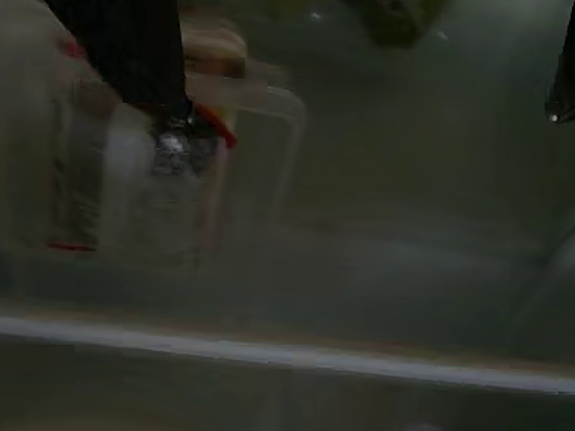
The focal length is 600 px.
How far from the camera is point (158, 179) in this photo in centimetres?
26.5

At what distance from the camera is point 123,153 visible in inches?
10.14

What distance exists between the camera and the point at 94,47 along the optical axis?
0.084 meters

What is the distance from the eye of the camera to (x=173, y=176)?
10.44 inches

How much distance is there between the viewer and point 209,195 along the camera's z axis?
272 millimetres

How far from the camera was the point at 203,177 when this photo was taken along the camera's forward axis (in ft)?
0.871
